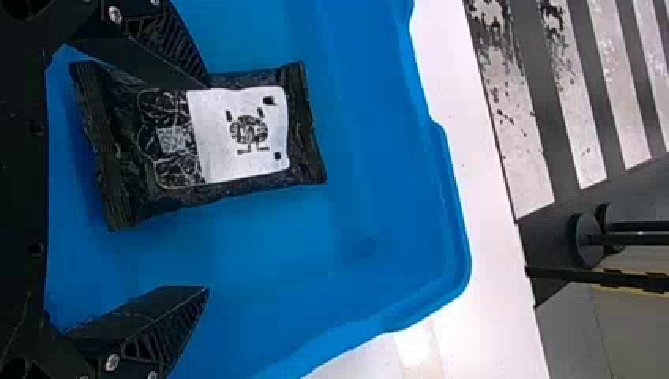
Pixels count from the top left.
(1) i need the depth for the spot at pixel (505, 294)
Roughly is fine.
Solution: 0.4 metres
(2) the depth at the spot at pixel (496, 26)? Roughly is fine.
Solution: 1.8 metres
(3) distance from camera to the spot at pixel (630, 316)? Roughly is fine.
Solution: 1.8 metres
(4) How far away from the viewer does the spot at pixel (546, 78) sit? Roughly is fine.
Solution: 2.0 metres
(5) From the camera's point of view, how much farther is the spot at pixel (496, 183) than the spot at pixel (87, 131)? Roughly is fine.
Solution: 0.2 metres
